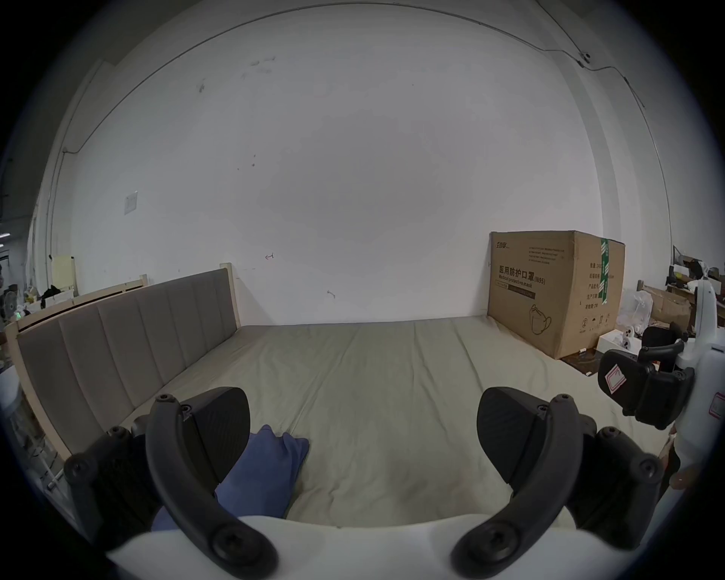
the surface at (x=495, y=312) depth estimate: 42 inches
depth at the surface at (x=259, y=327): 44 inches
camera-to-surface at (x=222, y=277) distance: 39 inches
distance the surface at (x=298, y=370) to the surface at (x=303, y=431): 11 inches
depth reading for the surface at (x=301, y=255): 43 inches
